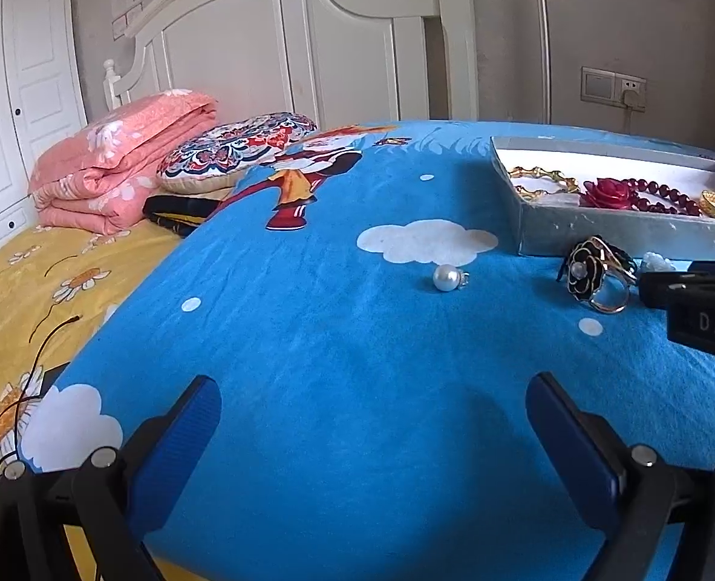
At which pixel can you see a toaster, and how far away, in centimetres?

Not in this picture.

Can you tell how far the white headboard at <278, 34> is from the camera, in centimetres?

87.8 cm.

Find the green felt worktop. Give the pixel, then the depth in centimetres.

Not in this picture.

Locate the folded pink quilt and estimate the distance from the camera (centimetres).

<121, 160>, 80.4 cm

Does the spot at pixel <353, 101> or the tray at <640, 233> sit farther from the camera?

The spot at pixel <353, 101>.

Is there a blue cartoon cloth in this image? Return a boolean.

True

